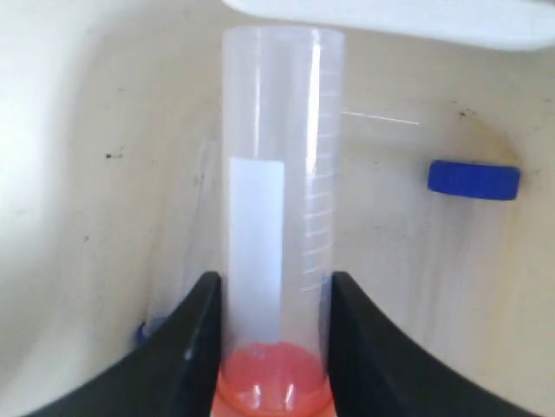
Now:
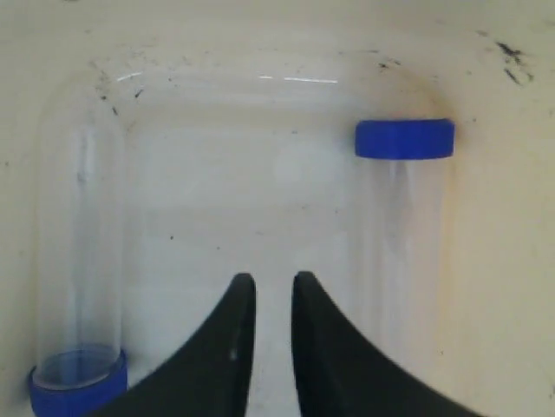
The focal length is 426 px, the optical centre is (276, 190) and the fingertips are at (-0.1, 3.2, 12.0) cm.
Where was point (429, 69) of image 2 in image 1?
[503, 123]
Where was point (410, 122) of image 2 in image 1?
[481, 166]
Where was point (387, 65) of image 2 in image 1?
[465, 114]
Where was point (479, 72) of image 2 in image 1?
[546, 131]
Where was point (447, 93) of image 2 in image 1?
[516, 145]
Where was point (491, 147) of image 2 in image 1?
[550, 196]
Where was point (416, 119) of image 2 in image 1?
[486, 164]
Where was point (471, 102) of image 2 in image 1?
[536, 155]
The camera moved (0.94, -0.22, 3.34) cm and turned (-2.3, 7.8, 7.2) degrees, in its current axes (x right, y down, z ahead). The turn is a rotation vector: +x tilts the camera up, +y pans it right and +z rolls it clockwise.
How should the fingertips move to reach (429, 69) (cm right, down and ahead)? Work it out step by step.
In image 1: (503, 123)
Lens distortion: small, but the shift is too small to rely on once the turn is undone
Depth ≈ 14.4 cm
Right of the camera = (x - centre x) · depth / focal length = (429 - 276) · 14.4 / 426 = 5.2 cm
Down from the camera = (y - centre y) · depth / focal length = (69 - 190) · 14.4 / 426 = -4.1 cm
From the fingertips = (right, down, depth) - fingertips = (5.2, -4.1, 14.4) - (-0.1, 3.2, 12.0) = (5.3, -7.3, 2.4) cm
Would closing now pinch that exact spot? no
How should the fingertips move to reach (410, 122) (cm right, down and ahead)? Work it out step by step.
In image 1: (481, 166)
Lens distortion: small
With the camera's turn undone = (481, 166) rotated by (2.3, -7.8, -7.2) degrees = (409, 130)
Disparity in y = 130 - 122 = 8 px, too small to triangulate
Depth ≈ 14.9 cm
Right of the camera = (x - centre x) · depth / focal length = (410 - 276) · 14.9 / 426 = 4.7 cm
Down from the camera = (y - centre y) · depth / focal length = (122 - 190) · 14.9 / 426 = -2.4 cm
From the fingertips = (right, down, depth) - fingertips = (4.7, -2.4, 14.9) - (-0.1, 3.2, 12.0) = (4.8, -5.6, 2.9) cm
Would closing now pinch that exact spot? no
